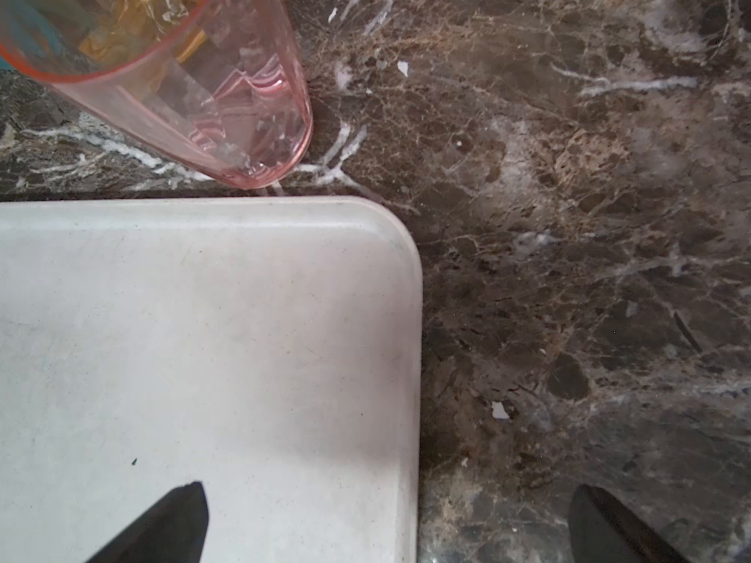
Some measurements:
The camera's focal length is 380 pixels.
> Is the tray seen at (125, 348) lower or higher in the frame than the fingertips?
In the frame, the tray seen at (125, 348) appears higher than the fingertips.
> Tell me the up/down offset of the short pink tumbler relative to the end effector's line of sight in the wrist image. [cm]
11.6 cm up in the wrist view.
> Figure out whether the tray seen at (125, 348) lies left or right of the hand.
Left, as far as I can tell.
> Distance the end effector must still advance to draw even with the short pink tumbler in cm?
That'd be 11.1 cm.
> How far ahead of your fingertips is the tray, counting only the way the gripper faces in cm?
Something like 8.8 cm.
